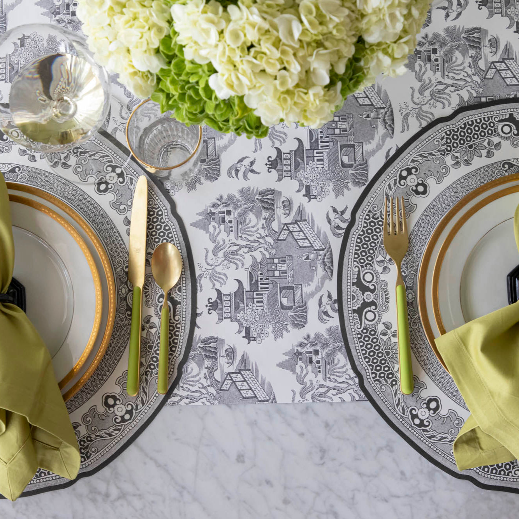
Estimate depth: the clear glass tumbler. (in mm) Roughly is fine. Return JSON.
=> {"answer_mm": 740}
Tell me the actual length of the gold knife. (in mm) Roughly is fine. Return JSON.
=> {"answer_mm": 225}
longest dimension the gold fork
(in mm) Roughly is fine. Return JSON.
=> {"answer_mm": 198}
